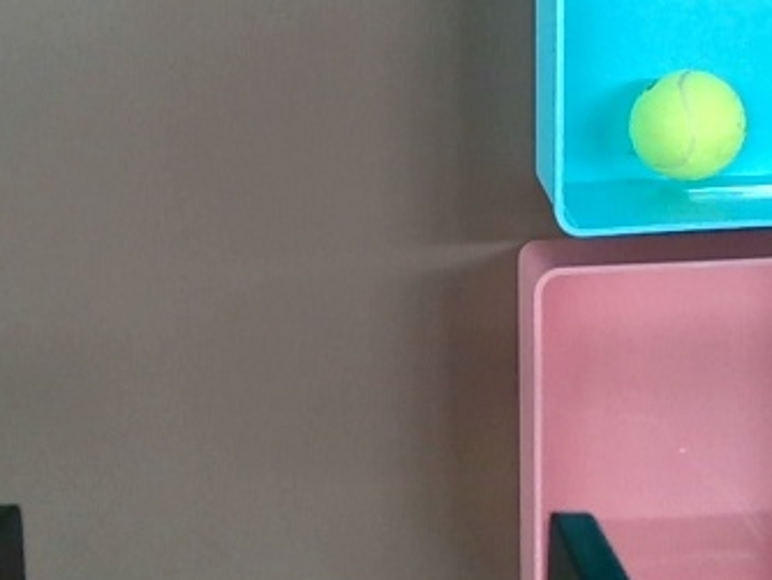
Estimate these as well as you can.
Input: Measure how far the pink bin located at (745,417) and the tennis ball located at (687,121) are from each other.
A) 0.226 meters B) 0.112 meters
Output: A)
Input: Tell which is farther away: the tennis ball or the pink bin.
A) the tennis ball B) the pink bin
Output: B)
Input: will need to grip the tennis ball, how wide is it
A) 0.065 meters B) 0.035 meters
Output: A)
